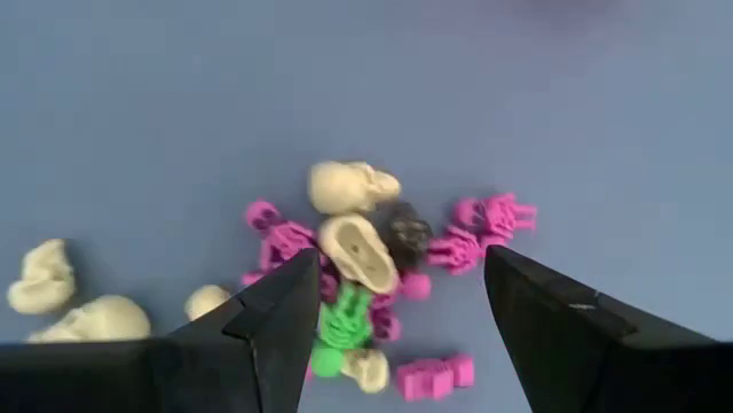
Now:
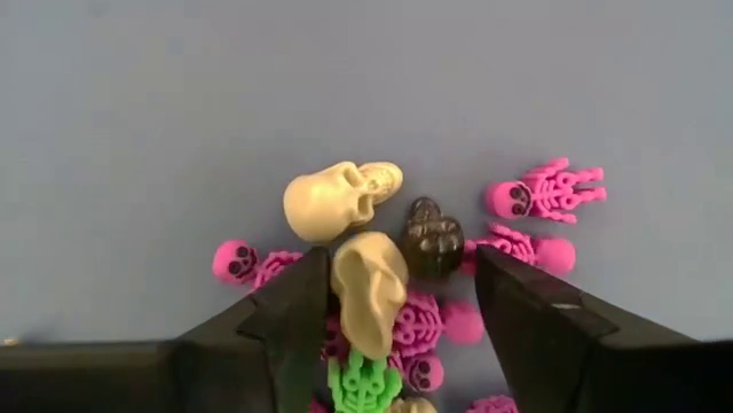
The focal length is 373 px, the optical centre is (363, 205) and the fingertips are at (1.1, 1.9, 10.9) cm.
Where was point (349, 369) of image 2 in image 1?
[337, 308]
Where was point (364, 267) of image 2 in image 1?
[359, 238]
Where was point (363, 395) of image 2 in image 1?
[343, 330]
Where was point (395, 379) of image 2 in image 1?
[367, 324]
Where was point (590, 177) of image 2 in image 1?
[527, 211]
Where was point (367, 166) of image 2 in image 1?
[376, 172]
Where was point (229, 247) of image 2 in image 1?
[259, 206]
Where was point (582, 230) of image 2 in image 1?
[515, 246]
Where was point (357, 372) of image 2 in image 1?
[342, 312]
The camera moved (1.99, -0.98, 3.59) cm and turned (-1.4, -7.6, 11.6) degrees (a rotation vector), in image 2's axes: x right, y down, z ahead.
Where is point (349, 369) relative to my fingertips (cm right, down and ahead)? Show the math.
Match in image 1: (337, 308)
Lens distortion: small
Without the rotation = (337, 308) rotated by (1.4, 7.6, -11.6) degrees = (407, 297)
Shift in y = 297 - 369 = -72 px
Pixels from centre = 297 - 205 = 92 px
Depth = (focal length * move down - pixels from centre * move ahead) / shift = (373 * (-0.98) - 92 * 3.59) / (-72) = (-365.54 - 330.28) / (-72) = -695.82 / (-72) = 9.7 cm
Right of the camera = (x - centre x) * depth / focal length = (349 - 363) * 9.7 / 373 = -0.4 cm
Down from the camera = (y - centre y) * depth / focal length = (369 - 205) * 9.7 / 373 = 4.3 cm
Offset = (right, down, depth) - fingertips = (-0.4, 4.3, 9.7) - (1.1, 1.9, 10.9) = (-1.5, 2.4, -1.2) cm
Between the fingers? no
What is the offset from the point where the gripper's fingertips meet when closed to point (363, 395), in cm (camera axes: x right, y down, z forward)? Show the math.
Match in image 1: (343, 330)
Lens distortion: small
Without the rotation = (343, 330) rotated by (1.4, 7.6, -11.6) degrees = (417, 317)
Shift in y = 317 - 395 = -78 px
Pixels from centre = 317 - 205 = 112 px
Depth = (focal length * move down - pixels from centre * move ahead) / shift = (373 * (-0.98) - 112 * 3.59) / (-78) = (-365.54 - 402.08) / (-78) = -767.62 / (-78) = 9.8 cm
Right of the camera = (x - centre x) * depth / focal length = (363 - 363) * 9.8 / 373 = 0.0 cm
Down from the camera = (y - centre y) * depth / focal length = (395 - 205) * 9.8 / 373 = 5.0 cm
Offset = (right, down, depth) - fingertips = (0.0, 5.0, 9.8) - (1.1, 1.9, 10.9) = (-1.1, 3.1, -1.1) cm
Between the fingers? no
